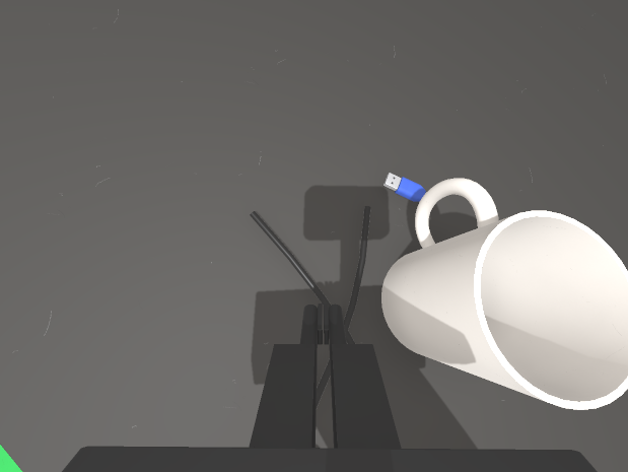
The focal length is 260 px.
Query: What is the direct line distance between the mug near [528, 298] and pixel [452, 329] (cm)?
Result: 8.8 centimeters.
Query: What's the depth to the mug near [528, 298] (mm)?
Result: 170 millimeters.
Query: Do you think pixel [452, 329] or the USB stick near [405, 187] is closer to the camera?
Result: Pixel [452, 329].
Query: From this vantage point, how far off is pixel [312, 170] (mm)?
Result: 228 millimeters.
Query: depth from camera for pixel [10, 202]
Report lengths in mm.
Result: 189 millimeters.
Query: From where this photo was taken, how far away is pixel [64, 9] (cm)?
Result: 23.4 centimeters.
